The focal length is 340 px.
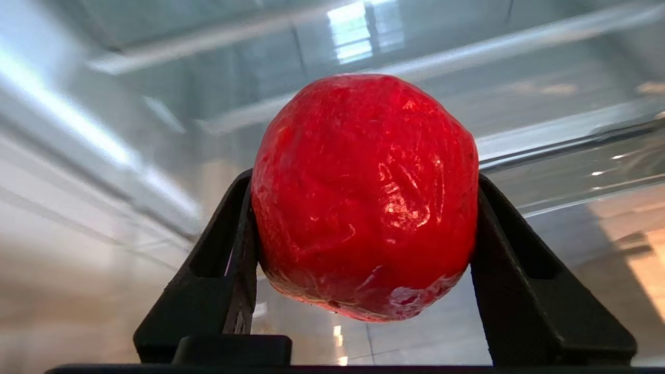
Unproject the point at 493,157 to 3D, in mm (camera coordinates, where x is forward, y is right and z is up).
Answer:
(367, 172, 28)

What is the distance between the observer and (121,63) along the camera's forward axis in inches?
8.82

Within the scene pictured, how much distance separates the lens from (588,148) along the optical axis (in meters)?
0.37

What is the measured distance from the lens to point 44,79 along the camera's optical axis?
0.690 feet

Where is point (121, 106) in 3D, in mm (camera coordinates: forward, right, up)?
(249, -156, 57)

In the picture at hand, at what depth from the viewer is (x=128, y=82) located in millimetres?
238

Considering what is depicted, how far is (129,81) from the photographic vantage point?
0.24 metres

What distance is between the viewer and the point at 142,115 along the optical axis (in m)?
0.26

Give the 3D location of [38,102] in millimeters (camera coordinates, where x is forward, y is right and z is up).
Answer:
(216, -189, 51)

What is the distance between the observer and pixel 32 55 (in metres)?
0.20

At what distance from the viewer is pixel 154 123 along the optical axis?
0.28 meters

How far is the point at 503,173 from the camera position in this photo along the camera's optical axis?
0.38 metres
